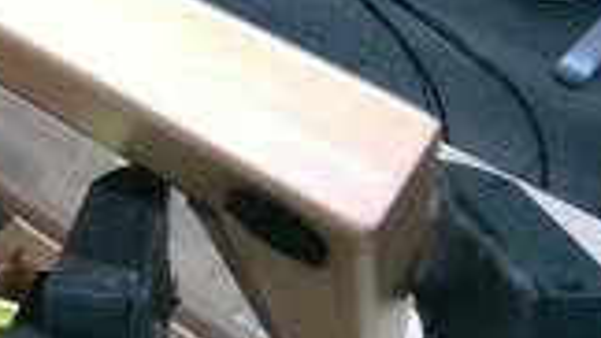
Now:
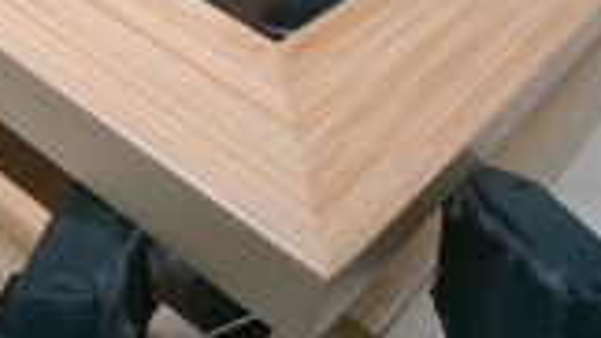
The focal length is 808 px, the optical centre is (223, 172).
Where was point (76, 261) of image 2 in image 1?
on the gripper
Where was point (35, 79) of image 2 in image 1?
out of view
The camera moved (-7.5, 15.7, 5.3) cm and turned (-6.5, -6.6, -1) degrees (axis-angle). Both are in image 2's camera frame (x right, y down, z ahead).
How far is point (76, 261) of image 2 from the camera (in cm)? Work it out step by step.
In image 1: it moves with the camera, so can't triangulate
Depth: about 7.5 cm
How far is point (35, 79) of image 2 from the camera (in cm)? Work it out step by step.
In image 1: out of view, so can't triangulate
Depth: about 8.5 cm
